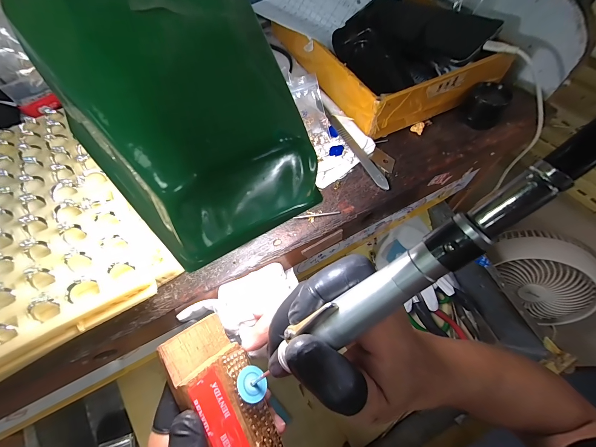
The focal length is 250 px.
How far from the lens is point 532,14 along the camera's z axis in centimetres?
26.2

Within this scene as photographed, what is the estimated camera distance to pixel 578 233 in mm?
493

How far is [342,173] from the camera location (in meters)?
0.259

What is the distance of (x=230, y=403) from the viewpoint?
0.172m

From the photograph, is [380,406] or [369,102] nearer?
[380,406]

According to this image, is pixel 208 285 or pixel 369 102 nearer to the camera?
pixel 208 285

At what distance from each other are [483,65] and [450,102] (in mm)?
39

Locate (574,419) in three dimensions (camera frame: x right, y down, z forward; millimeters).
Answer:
(251, 177, 231)

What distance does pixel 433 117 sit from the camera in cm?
28.2

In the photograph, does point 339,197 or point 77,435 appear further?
point 77,435

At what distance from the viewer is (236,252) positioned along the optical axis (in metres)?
0.228

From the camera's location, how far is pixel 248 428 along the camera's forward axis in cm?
17.5

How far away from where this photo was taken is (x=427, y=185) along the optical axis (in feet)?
0.865

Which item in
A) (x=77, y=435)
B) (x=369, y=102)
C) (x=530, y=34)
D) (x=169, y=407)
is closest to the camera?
(x=169, y=407)

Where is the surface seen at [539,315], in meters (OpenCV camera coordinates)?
(0.492, 0.188, 0.519)

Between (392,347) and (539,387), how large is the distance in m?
0.211

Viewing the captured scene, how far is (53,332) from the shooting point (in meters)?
0.169

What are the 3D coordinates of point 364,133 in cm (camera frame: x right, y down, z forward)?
(7.1, -9.5, 26.9)

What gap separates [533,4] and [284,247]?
13.80 inches

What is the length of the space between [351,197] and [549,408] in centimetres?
26.1

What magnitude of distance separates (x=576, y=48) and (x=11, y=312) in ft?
1.684

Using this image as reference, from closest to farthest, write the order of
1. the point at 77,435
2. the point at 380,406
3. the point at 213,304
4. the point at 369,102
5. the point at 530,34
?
the point at 380,406 → the point at 213,304 → the point at 369,102 → the point at 530,34 → the point at 77,435

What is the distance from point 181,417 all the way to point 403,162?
27.5 centimetres
